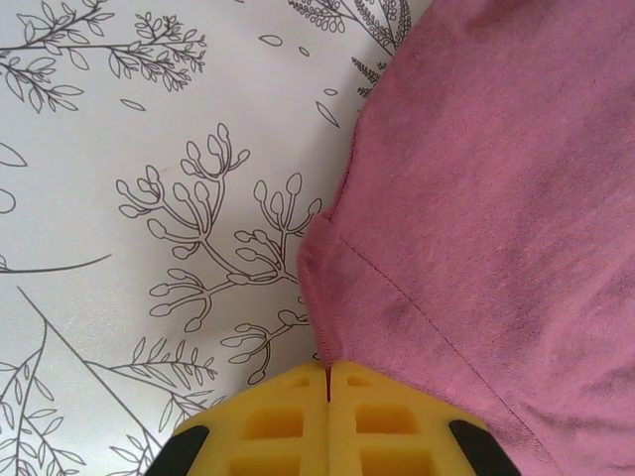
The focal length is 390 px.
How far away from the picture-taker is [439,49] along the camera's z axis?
108 millimetres

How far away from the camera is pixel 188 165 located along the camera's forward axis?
0.327ft

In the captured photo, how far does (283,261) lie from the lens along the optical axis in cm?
10.9

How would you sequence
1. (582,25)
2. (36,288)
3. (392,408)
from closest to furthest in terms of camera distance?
(392,408), (36,288), (582,25)

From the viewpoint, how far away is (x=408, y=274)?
0.113 meters

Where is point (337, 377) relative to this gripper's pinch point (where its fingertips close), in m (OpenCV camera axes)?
(0.002, -0.005, -0.013)

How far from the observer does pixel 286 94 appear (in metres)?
0.104

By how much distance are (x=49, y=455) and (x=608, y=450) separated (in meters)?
0.181

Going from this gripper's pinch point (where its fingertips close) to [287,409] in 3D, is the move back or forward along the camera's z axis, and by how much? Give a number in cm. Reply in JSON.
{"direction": "back", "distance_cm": 2.2}

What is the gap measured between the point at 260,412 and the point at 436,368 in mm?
66

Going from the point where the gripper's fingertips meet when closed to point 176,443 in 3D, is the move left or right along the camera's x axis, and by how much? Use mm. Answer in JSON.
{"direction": "left", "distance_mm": 24}

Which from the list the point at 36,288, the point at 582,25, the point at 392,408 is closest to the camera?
the point at 392,408

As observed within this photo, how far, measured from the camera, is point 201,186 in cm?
10.1

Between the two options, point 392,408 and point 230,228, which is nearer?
point 392,408

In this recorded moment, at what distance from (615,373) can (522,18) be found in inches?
4.84

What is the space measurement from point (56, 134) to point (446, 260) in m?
0.108

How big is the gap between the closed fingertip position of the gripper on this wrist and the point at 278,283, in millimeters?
30

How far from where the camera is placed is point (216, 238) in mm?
104

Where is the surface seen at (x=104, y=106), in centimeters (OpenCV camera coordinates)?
(-5.3, -3.2, 9.3)

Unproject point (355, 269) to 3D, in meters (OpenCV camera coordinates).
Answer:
(0.010, 0.009, 0.111)

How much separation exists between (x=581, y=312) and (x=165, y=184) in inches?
5.29

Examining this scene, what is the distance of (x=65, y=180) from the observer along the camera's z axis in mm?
93

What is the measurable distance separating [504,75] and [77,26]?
4.43 inches

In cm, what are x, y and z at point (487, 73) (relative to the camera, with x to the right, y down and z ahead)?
(4.8, -4.7, 11.0)

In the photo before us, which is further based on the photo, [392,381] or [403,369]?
[403,369]

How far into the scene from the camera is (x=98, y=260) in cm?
9.7

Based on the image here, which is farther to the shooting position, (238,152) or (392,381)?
(238,152)
